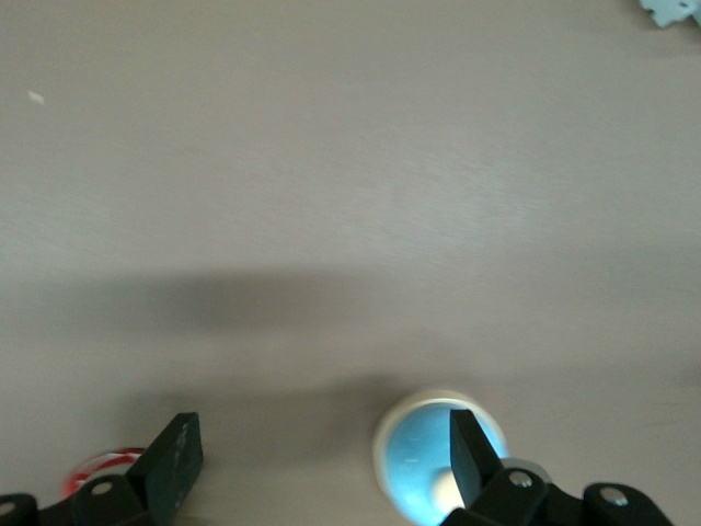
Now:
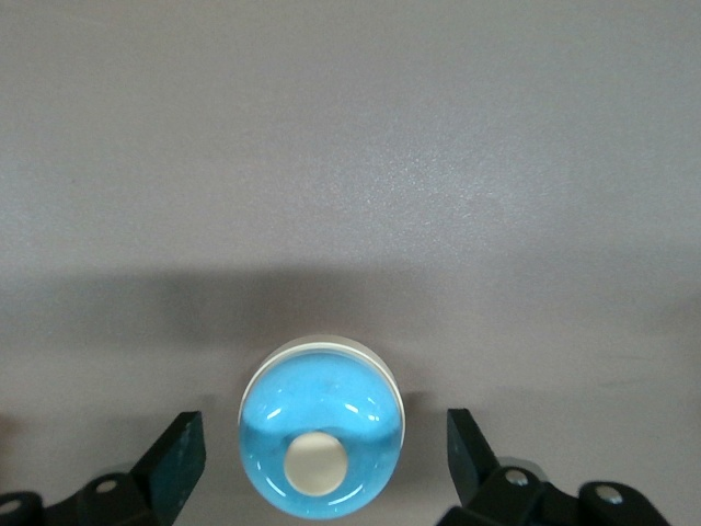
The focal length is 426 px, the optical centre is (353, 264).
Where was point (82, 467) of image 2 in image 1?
[247, 493]
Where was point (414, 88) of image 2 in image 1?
[501, 202]
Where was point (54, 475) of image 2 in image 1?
[225, 499]
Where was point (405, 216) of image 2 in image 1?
[494, 300]
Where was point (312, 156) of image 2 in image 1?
[424, 255]
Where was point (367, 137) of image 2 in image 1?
[465, 240]
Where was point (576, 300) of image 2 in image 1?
[623, 361]
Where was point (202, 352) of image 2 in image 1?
[339, 405]
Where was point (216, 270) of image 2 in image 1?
[350, 342]
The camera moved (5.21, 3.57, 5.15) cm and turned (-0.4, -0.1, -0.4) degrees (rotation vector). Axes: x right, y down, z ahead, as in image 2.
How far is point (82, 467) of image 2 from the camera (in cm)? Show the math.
Same point in image 1: (247, 493)
Lens distortion: small
Corrected for the turn = (247, 493) rotated by (0.4, 0.1, 0.4) degrees = (247, 488)
Parallax in x = 247 - 82 = 165 px
Pixels from centre = 247 - 353 = -106 px
Depth = (focal length * move right - pixels from centre * move ahead) / parallax = (426 * 5.21 - (-106) * 5.15) / 165 = (2219.46 - (-545.9)) / 165 = 2765.36 / 165 = 16.8 cm
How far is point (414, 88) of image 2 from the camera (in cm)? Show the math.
Same point in image 1: (501, 202)
Lens distortion: small
Corrected for the turn = (501, 202) rotated by (0.4, 0.1, 0.4) degrees = (502, 200)
Parallax in y = 200 - 88 = 112 px
Pixels from centre = 200 - 264 = -64 px
Depth = (focal length * move down - pixels from centre * move ahead) / parallax = (426 * 3.57 - (-64) * 5.15) / 112 = (1520.82 - (-329.6)) / 112 = 1850.42 / 112 = 16.5 cm
